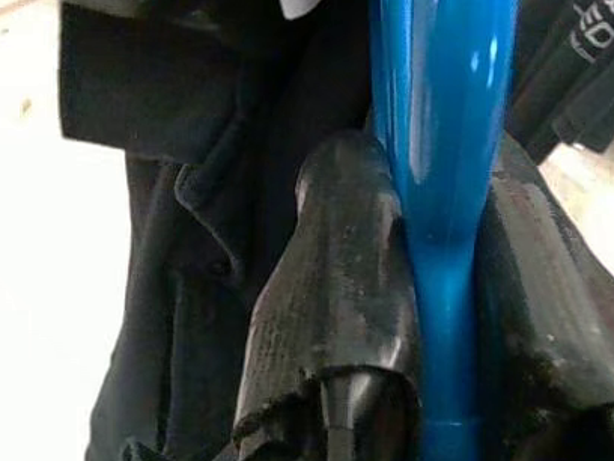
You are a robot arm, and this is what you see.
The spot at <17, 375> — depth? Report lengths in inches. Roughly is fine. 31 inches
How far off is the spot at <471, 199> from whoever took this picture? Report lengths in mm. 59 millimetres
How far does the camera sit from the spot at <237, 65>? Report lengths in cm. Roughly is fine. 15 centimetres
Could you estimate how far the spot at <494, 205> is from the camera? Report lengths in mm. 66 millimetres
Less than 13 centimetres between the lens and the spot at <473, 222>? yes
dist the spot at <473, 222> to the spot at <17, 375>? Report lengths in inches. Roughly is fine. 33 inches
